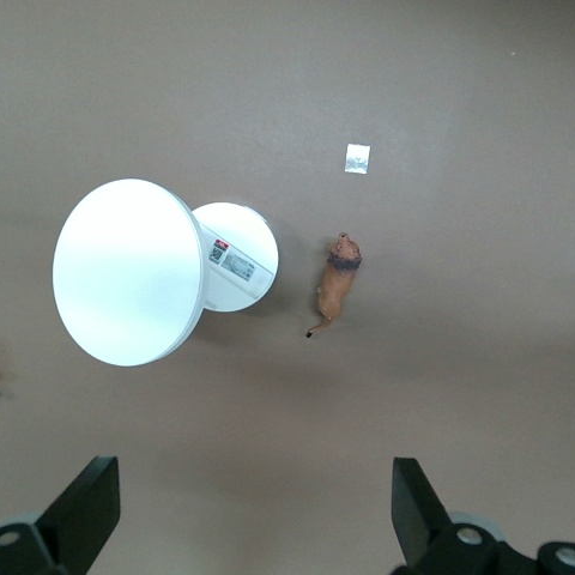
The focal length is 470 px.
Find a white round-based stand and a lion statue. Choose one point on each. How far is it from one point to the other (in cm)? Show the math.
White round-based stand: pixel (157, 270), depth ~ 27.8 cm
Lion statue: pixel (337, 286), depth ~ 47.8 cm
Gap across the image ~ 12.9 cm
Depth gap = 47.8 - 27.8 = 20.0 cm
Straight-line distance = sqrt(gap across the image**2 + depth gap**2) = sqrt(12.9**2 + 20.0**2) = 23.8 cm
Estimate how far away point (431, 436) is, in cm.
56.6
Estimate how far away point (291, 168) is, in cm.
50.9
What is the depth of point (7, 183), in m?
0.516
